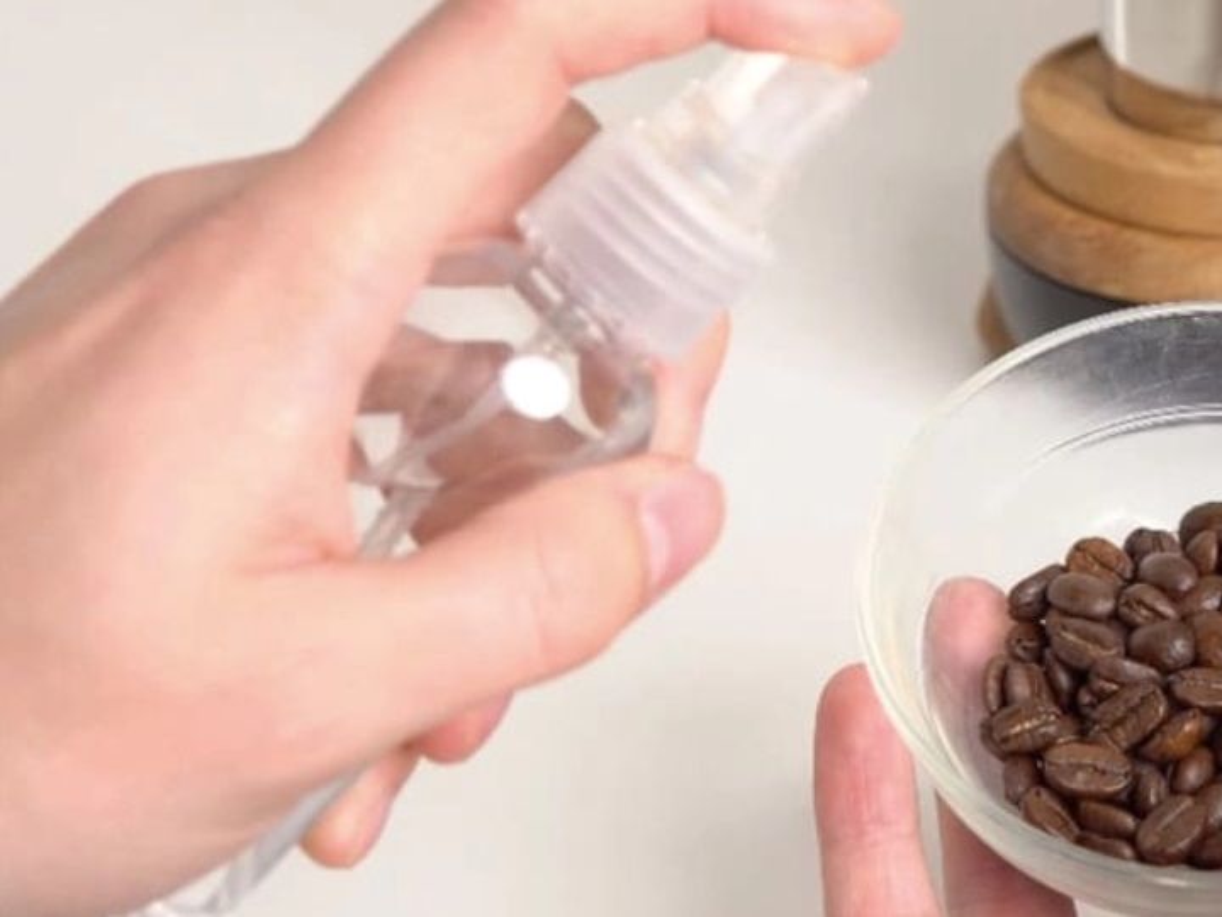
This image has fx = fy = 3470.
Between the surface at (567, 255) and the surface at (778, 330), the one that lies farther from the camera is the surface at (778, 330).
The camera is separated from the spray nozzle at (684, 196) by 39.0cm.
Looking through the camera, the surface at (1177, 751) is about 49.2cm away.
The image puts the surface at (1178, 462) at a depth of 55.2cm.
